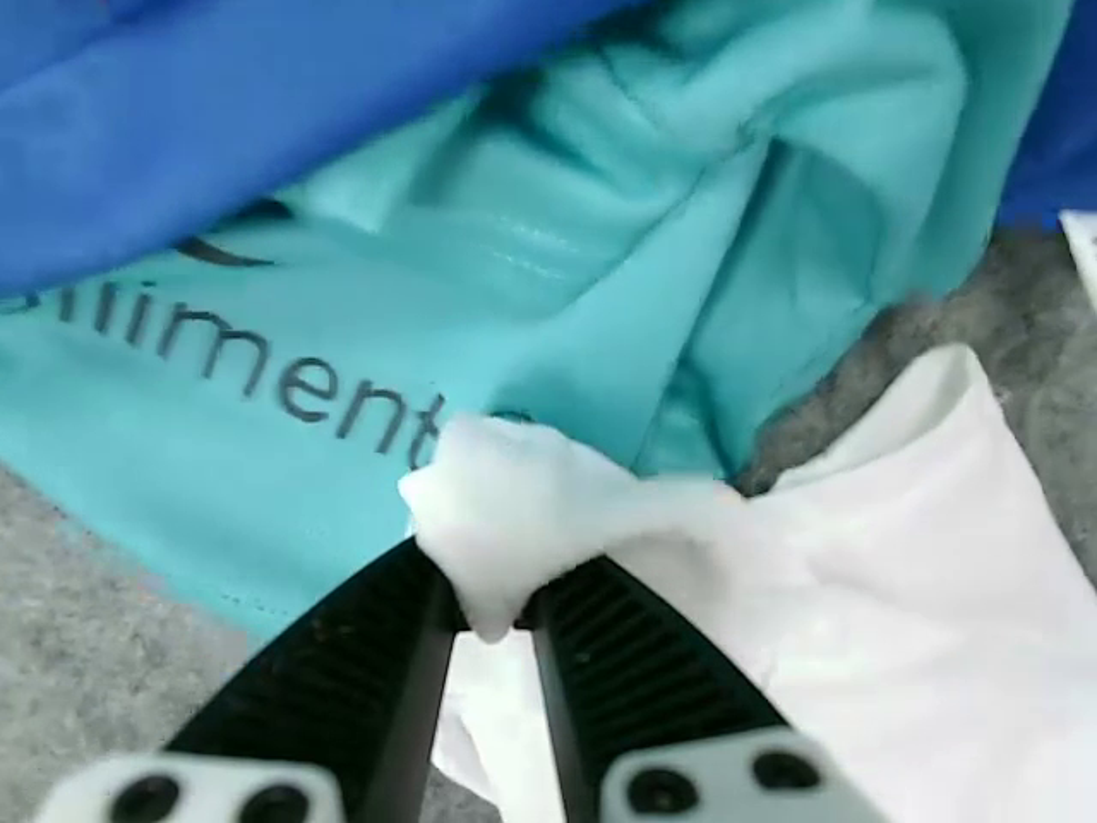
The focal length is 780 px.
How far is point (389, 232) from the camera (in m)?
0.113
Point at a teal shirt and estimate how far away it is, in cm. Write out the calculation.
Location: (635, 240)
Opposite edges: (84, 521), (1044, 73)
Apparent span = sqrt((1044 - 84)^2 + (521 - 73)^2) = 1059 px
Real span: about 17.2 cm
Distance = focal length * real span / apparent span = 780 * 17.2 / 1059 = 12.7 cm
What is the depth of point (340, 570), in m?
0.165
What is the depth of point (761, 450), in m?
0.166
